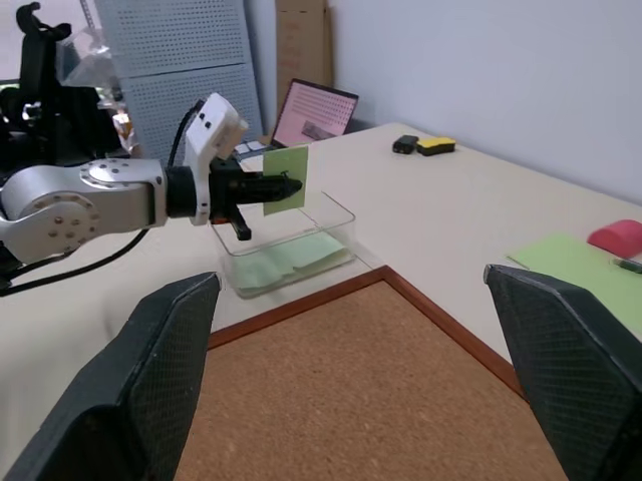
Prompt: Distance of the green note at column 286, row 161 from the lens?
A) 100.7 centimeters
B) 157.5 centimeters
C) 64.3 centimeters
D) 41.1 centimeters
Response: D

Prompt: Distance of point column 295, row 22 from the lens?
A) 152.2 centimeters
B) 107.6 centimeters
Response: B

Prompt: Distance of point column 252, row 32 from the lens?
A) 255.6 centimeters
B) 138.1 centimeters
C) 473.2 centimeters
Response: B

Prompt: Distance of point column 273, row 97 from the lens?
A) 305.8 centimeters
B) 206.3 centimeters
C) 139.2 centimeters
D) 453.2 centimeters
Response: C

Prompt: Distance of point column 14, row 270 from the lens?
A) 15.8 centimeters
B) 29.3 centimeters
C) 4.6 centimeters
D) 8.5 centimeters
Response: B

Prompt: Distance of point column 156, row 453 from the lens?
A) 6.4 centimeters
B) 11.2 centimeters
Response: A

